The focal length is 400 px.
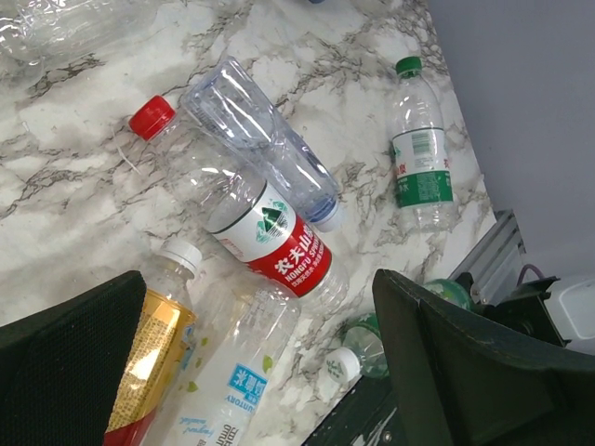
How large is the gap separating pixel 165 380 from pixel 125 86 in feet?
0.727

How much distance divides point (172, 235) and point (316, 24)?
12.20 inches

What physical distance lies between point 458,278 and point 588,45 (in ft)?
1.232

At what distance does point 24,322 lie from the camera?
91 mm

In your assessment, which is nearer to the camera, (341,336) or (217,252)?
(217,252)

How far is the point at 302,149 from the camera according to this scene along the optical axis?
1.170 feet

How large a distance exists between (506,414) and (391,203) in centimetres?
46.9

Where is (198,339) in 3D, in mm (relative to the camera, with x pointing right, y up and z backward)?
(-72, -84, -286)

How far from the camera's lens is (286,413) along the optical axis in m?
0.375

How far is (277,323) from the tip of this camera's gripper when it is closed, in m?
0.161

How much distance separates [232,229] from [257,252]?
1.10 inches

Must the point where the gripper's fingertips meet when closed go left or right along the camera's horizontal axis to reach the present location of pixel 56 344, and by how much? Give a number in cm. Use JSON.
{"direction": "left", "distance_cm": 3.9}

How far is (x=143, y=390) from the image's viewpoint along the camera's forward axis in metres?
0.228

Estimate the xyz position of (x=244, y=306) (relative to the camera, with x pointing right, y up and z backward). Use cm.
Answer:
(-3.9, -6.1, -29.3)

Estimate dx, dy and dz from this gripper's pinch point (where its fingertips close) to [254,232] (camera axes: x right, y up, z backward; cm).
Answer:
(-1.8, 1.3, -15.7)

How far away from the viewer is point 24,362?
75mm

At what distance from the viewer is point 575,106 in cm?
63.1

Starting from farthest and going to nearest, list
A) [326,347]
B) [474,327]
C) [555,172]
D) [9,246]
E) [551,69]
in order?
[555,172] > [551,69] > [326,347] > [9,246] > [474,327]

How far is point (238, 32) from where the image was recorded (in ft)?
1.286

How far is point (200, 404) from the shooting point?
262 mm

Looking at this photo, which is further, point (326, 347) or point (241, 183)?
point (326, 347)

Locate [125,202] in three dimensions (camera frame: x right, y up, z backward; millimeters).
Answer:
(-130, 16, -299)

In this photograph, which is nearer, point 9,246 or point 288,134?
point 9,246

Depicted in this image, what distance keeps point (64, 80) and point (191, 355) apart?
216mm

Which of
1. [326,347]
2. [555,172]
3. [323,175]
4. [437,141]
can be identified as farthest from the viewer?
[555,172]

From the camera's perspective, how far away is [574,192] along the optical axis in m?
0.684

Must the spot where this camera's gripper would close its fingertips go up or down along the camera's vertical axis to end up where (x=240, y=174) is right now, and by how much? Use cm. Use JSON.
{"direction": "up", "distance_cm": 6.0}
